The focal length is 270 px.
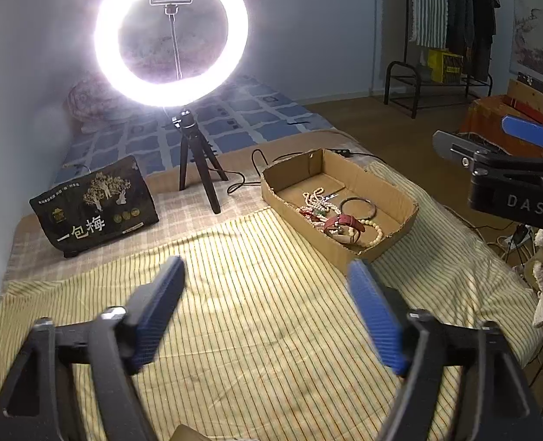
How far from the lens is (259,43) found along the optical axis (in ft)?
4.921

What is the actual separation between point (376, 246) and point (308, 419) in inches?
9.80

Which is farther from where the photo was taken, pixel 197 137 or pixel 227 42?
pixel 197 137

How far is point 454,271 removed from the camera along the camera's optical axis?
0.366 m

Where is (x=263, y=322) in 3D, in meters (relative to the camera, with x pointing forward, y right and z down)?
(0.347, -0.010, 0.139)

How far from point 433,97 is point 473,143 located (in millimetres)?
2613

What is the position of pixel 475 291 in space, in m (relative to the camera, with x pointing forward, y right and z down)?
(0.333, 0.329, 0.127)

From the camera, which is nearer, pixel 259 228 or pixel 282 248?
pixel 282 248

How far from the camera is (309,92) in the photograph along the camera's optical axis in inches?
74.17

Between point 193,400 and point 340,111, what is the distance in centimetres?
193.6

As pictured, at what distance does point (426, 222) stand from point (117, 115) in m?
1.216

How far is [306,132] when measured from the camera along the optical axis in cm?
77.2

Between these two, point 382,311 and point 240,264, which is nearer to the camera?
point 382,311

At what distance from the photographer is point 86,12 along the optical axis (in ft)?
2.745

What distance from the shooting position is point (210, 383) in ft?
0.929

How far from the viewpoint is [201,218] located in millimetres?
514

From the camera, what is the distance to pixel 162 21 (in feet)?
1.018

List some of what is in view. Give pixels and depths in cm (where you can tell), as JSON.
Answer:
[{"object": "open cardboard box", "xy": [396, 195], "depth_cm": 44.3}, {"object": "lit ring light", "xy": [171, 33]}, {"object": "small tripod", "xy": [200, 162], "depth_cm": 49.4}, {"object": "black printed bag", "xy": [94, 208], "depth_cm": 42.5}, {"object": "yellow striped bedspread", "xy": [255, 307], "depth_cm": 36.4}]
